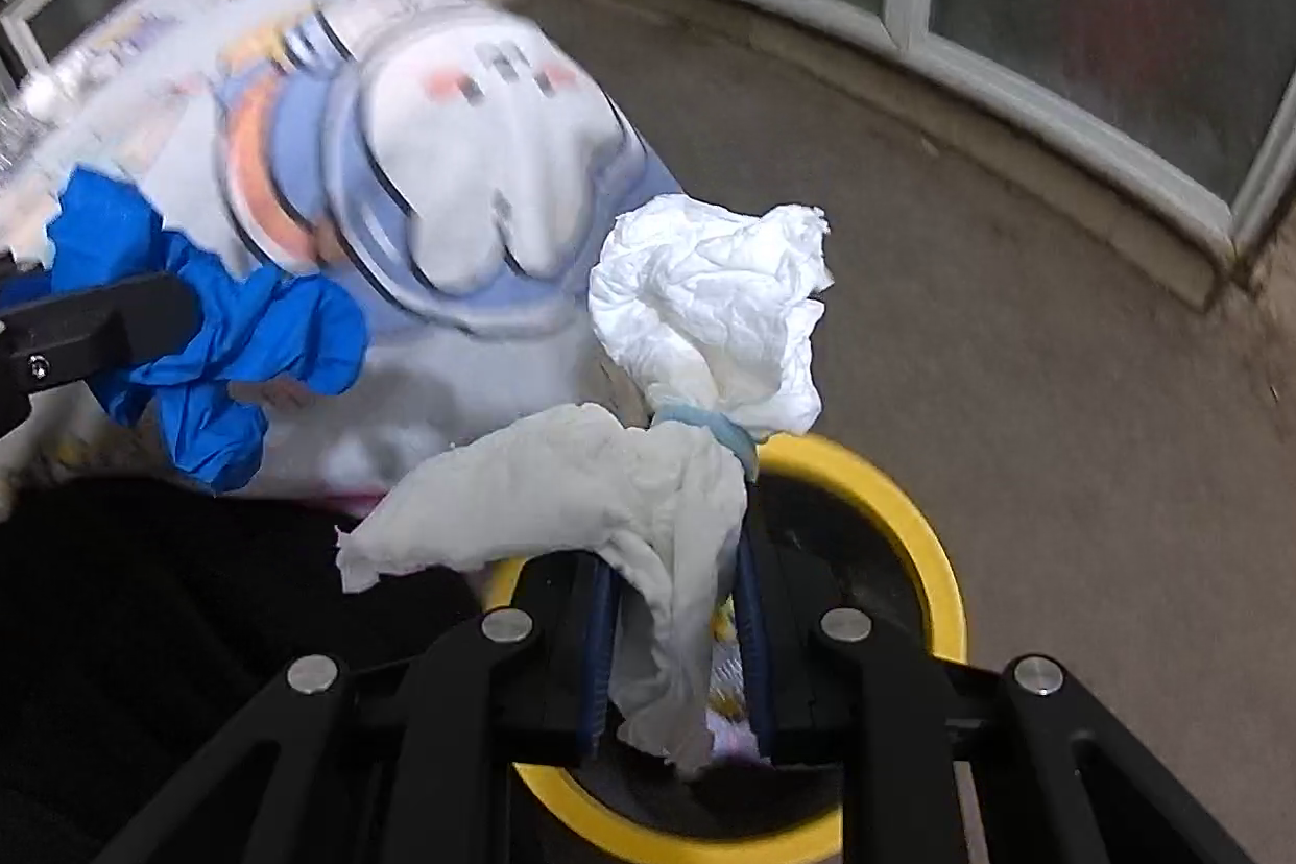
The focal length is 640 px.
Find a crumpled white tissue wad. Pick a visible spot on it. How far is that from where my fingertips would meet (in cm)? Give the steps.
Where the fingertips would meet: at (682, 515), depth ≈ 12.9 cm
Crumpled white tissue wad: at (706, 309), depth ≈ 13.0 cm
Ahead = object depth − fingertip depth = 13.0 − 12.9 = 0.1 cm
Right of the fingertips ≈ 0.5 cm
Down from the fingertips ≈ -4.2 cm
Straight-line distance = √(ahead² + right² + down²) = √(0.1² + 0.5² + (-4.2)²) = 4.2 cm
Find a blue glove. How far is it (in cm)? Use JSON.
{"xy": [226, 340], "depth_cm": 11.3}
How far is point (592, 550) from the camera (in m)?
0.098
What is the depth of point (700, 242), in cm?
13.6
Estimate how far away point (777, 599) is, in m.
0.086
